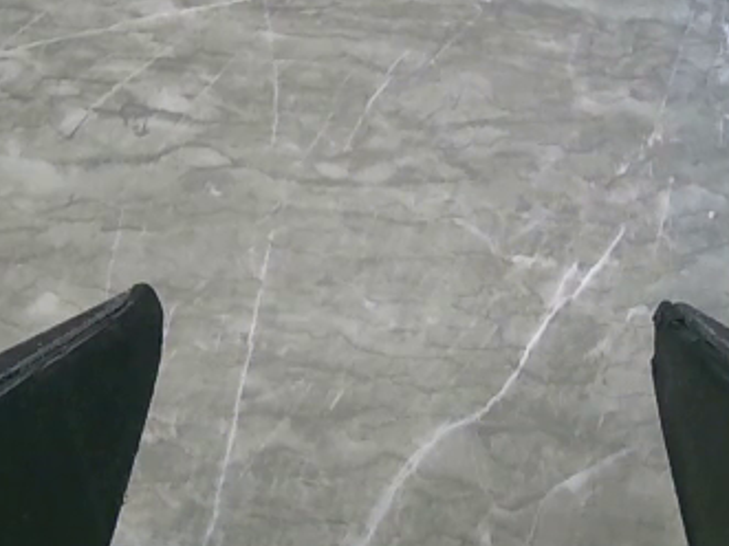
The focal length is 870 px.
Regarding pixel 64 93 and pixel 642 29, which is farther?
pixel 642 29

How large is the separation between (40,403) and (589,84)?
23.5 cm

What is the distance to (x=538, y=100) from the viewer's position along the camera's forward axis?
29.1 centimetres

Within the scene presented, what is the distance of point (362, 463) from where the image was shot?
22.7 cm

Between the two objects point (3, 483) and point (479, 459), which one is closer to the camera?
point (3, 483)

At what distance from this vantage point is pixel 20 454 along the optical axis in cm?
10.6

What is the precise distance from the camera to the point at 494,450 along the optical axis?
23.0 centimetres

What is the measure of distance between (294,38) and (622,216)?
0.127 metres

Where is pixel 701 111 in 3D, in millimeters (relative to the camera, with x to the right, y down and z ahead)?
(119, -57, 293)

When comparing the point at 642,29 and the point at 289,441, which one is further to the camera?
the point at 642,29

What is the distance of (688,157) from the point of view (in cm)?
28.3

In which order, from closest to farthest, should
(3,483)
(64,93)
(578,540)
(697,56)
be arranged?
(3,483) < (578,540) < (64,93) < (697,56)

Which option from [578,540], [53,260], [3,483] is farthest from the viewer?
[53,260]

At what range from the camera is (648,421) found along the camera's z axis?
23.6 cm

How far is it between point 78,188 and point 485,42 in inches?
5.74

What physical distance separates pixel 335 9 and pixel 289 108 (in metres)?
0.049

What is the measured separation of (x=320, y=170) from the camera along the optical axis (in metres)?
0.271

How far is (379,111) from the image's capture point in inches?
11.18

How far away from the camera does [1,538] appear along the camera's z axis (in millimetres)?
103

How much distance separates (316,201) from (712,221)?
0.418 ft

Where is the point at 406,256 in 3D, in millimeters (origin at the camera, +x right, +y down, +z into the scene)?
(13, -5, 257)

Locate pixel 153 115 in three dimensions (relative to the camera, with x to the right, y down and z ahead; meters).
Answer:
(-0.067, -0.050, 0.277)

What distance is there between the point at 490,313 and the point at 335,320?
44 millimetres
